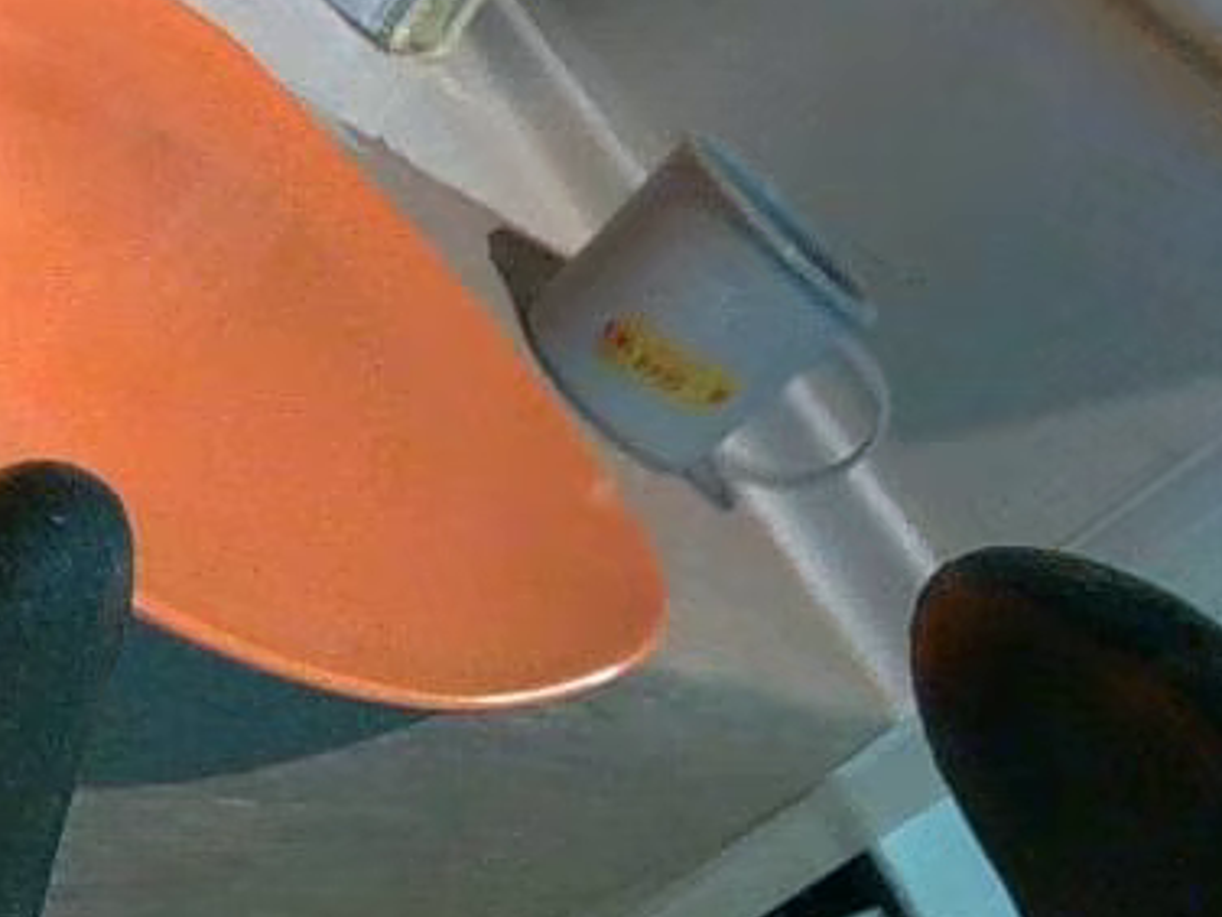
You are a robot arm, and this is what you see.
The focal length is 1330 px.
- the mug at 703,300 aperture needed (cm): 8.1
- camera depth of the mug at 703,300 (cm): 38.7
